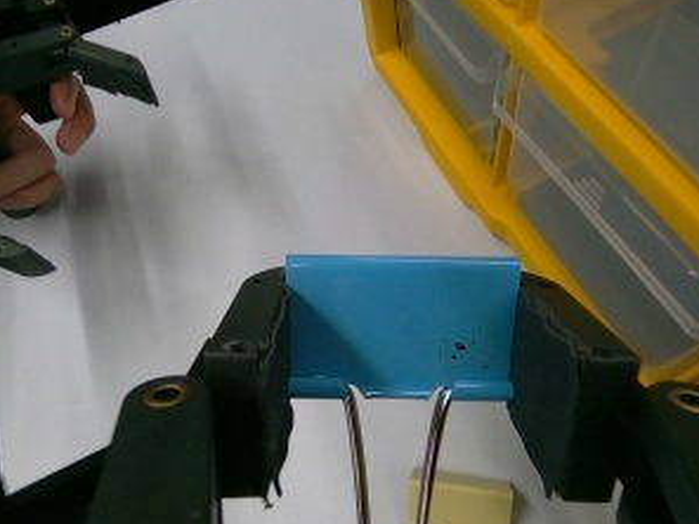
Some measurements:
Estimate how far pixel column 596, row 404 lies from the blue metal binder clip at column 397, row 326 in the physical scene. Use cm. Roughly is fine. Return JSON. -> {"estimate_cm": 3}
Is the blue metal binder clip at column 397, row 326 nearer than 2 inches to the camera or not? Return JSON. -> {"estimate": false}
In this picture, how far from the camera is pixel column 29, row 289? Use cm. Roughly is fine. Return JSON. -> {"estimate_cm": 31}
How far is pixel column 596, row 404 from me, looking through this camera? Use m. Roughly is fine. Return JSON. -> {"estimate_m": 0.07}
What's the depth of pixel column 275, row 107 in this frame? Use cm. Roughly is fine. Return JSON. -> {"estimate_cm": 35}
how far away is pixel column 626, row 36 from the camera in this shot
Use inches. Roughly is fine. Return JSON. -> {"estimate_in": 6}
